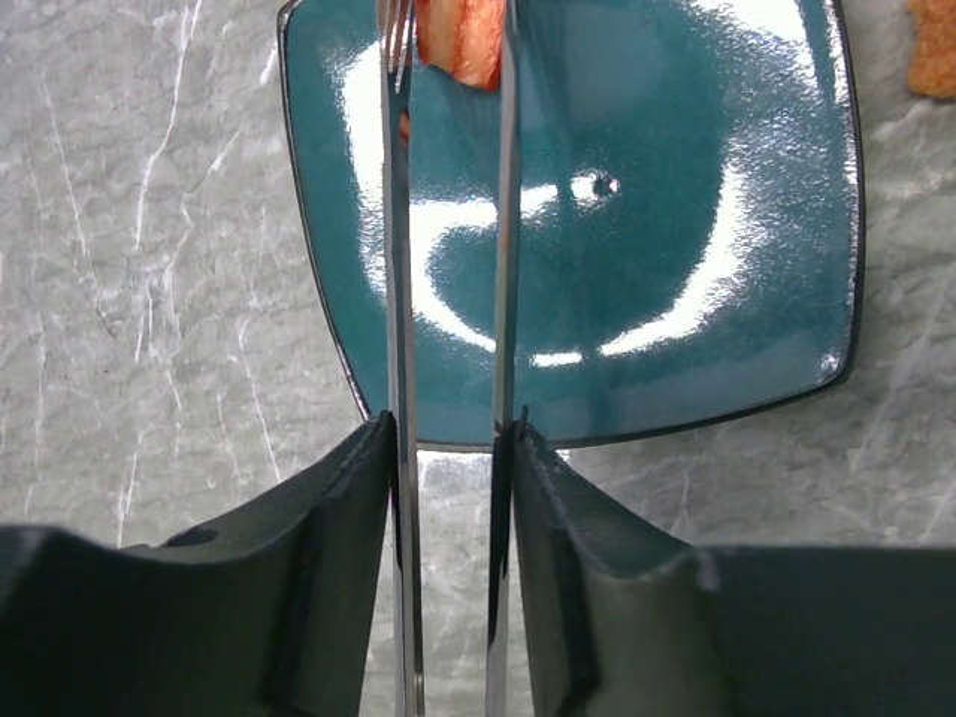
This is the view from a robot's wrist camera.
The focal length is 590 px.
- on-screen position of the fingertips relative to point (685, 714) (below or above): Above.
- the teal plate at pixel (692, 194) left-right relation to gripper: Right.
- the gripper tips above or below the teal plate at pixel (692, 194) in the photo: Below.
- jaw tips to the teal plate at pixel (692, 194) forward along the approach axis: 81 millimeters.
